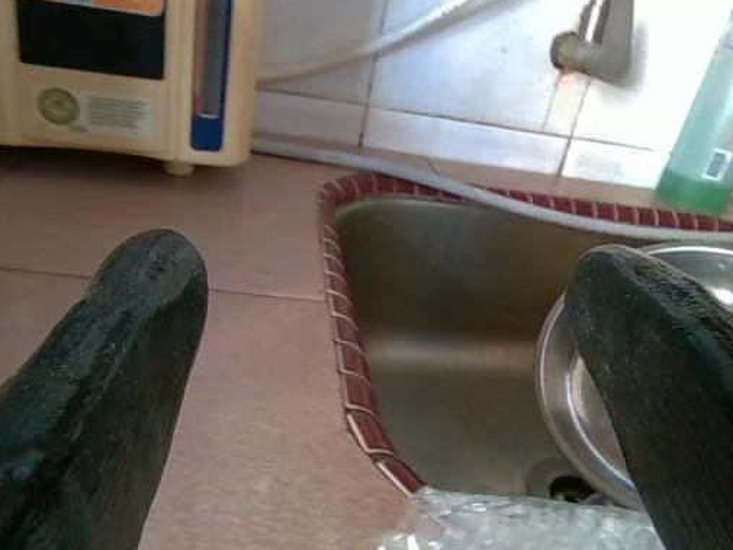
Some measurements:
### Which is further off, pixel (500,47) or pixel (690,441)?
Pixel (500,47).

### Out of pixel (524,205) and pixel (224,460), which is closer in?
Pixel (224,460).

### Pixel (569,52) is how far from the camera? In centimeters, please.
48.2 centimeters.

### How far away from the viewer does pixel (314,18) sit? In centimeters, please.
45.8 centimeters.

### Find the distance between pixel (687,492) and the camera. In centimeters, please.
7.3 centimeters.

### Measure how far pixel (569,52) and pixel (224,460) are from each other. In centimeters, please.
44.4 centimeters.

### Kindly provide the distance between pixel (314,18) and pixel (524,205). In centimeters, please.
22.5 centimeters.

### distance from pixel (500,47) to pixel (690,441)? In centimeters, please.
47.8 centimeters.

